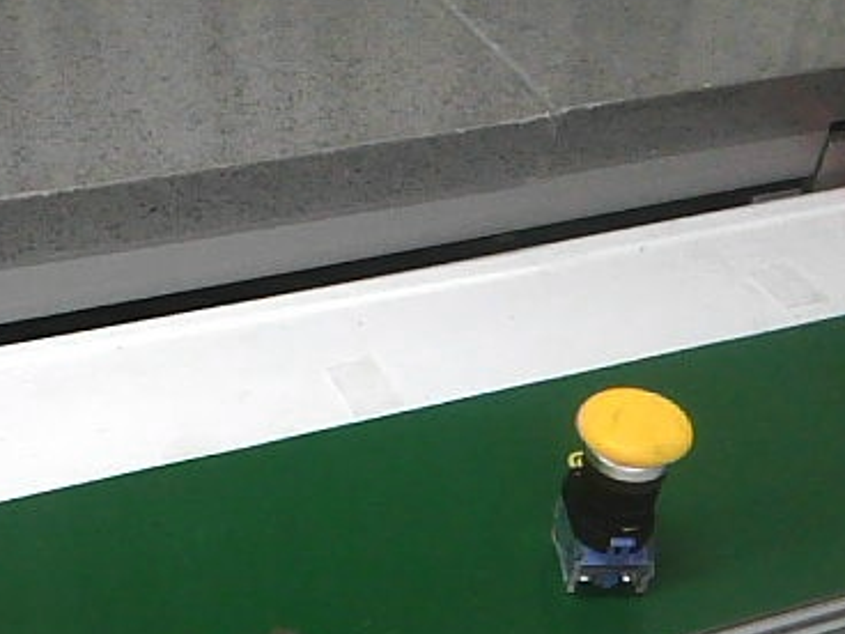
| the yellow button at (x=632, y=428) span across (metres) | 0.038 |
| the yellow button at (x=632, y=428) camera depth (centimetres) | 39.4 |
